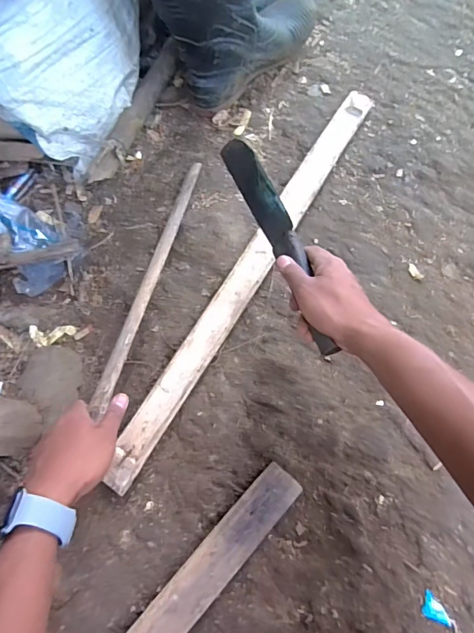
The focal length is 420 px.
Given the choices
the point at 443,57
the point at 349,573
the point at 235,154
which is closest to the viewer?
the point at 349,573

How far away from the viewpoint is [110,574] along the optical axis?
1.596ft

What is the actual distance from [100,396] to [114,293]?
8.30 inches

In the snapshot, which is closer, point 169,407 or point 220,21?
point 169,407

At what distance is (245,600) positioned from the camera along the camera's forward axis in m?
0.46

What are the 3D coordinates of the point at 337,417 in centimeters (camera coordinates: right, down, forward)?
(12.6, 12.7, 52.7)

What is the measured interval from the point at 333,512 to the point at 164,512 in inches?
7.84

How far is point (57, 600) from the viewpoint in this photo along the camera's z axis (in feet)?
1.61

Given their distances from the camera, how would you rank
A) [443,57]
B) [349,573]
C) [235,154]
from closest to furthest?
1. [349,573]
2. [235,154]
3. [443,57]

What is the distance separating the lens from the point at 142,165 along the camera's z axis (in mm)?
733

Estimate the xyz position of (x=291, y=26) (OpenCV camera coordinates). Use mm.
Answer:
(95, -508, 738)

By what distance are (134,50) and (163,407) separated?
59.9 cm

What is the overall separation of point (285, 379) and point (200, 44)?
0.52m

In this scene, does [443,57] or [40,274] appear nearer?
[40,274]

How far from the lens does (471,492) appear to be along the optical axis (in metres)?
0.33

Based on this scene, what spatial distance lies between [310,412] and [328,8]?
31.40 inches

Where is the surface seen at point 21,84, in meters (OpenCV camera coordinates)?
(-0.319, -0.344, 0.623)

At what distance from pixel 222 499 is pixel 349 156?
1.788 ft

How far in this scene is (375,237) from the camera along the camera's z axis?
61.6cm

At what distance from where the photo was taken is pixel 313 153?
669 millimetres

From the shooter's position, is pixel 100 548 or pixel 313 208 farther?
pixel 313 208

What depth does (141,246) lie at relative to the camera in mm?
658

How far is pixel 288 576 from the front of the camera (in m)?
0.47
